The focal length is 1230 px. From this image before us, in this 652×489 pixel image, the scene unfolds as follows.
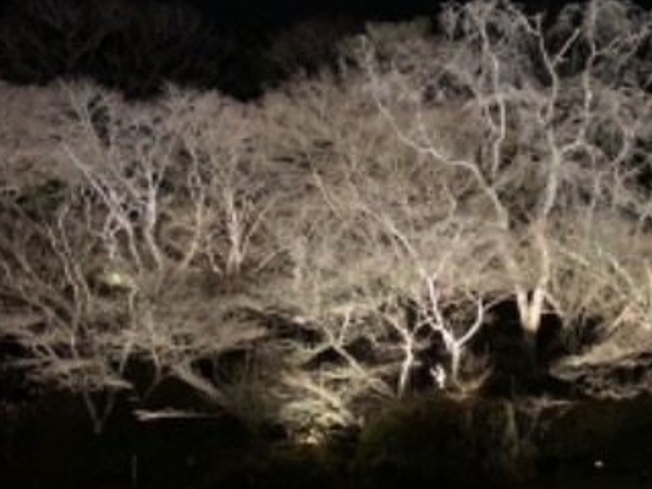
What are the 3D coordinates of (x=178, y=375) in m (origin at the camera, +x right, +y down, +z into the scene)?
(-3.04, 2.73, 25.86)

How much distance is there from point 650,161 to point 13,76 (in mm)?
19330

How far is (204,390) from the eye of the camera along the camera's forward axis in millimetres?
25125

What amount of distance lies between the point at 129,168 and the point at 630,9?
11.0 m

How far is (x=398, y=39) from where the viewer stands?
30357 millimetres

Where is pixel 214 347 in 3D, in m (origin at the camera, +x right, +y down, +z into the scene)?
(-2.16, 2.02, 24.47)

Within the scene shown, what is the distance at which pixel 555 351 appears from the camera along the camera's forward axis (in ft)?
88.3

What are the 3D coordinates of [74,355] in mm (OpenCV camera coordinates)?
(-4908, 2202, 24815)

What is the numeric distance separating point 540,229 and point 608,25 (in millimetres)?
4245

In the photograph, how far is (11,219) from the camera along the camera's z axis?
87.5 feet

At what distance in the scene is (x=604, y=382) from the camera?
24.3 metres

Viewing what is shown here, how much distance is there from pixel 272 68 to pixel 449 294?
14.1 metres

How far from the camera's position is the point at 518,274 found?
24.7m

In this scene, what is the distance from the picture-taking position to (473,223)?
2366 cm

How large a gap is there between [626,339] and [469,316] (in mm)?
3596

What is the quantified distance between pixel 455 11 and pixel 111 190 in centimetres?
780

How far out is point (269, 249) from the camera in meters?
26.0

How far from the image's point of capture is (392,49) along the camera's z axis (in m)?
27.1
